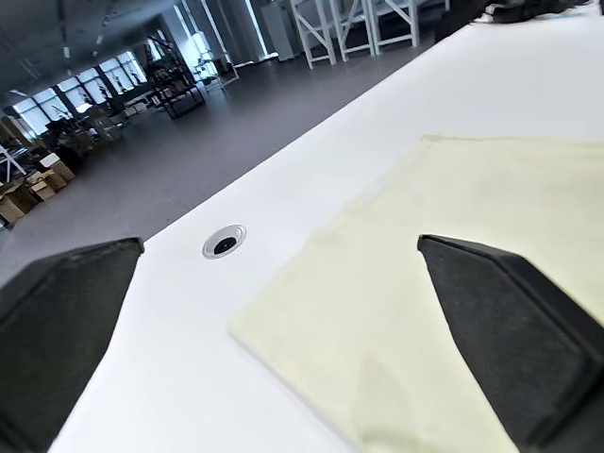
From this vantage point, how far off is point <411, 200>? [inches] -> Depth: 12.1 inches.
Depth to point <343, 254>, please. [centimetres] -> It's roughly 28.3 centimetres from the lens.
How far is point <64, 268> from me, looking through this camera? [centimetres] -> I'd estimate 6.4 centimetres.
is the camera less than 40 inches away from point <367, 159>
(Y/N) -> Y
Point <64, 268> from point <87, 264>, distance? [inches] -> ~0.3 inches
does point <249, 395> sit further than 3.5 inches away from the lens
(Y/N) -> Y
